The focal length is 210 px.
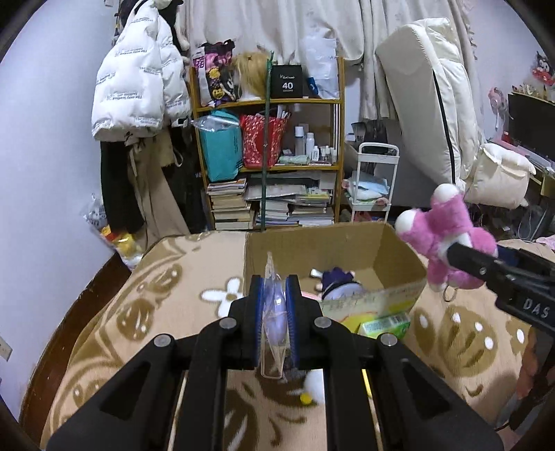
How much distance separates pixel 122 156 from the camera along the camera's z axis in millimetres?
745

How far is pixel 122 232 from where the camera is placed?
0.872 m

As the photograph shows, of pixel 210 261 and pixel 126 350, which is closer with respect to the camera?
pixel 126 350

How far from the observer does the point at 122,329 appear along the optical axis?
28.5 cm

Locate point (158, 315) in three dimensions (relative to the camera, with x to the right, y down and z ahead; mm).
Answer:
(-208, 160, 319)

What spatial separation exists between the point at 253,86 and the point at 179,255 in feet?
2.670

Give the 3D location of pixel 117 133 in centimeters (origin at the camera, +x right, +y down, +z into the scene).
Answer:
(-56.2, -33.3, 55.9)

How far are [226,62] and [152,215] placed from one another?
0.845 meters

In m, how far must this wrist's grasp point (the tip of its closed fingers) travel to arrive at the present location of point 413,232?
0.108

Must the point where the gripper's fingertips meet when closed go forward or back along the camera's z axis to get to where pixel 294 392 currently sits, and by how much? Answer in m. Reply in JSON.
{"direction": "forward", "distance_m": 0.085}

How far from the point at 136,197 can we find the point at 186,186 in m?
0.295

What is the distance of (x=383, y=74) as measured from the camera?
81.6 cm

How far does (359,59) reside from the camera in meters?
0.802

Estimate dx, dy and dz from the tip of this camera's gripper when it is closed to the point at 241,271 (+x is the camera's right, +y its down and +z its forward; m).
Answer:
(-0.066, 0.055, 0.286)

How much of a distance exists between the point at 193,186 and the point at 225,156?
0.301 metres

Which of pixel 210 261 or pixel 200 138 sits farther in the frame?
pixel 200 138

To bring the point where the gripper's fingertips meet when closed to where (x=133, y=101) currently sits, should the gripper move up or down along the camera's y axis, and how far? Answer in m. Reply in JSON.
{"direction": "up", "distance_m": 0.461}

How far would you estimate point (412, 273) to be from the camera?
26.8 centimetres

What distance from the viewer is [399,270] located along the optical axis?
0.304 m

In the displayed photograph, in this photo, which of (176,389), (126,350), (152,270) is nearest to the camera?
(176,389)

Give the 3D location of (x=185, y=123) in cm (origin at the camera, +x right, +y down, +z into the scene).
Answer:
(-39.1, -45.4, 80.8)

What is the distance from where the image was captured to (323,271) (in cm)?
38.1

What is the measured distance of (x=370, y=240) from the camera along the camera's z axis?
1.180 ft

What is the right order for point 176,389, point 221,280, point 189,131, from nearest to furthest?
point 176,389 → point 221,280 → point 189,131

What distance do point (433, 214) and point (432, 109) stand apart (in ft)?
2.460

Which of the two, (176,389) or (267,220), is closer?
(176,389)

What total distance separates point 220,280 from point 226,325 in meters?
0.342
